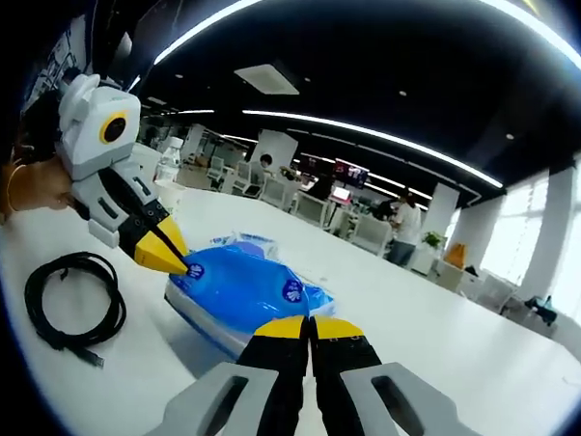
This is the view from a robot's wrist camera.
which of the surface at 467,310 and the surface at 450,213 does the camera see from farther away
surface at 450,213
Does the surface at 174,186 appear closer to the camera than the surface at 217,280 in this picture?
no
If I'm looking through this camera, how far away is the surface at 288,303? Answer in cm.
13.1
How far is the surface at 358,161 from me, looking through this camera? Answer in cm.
502.3
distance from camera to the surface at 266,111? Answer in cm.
470.0
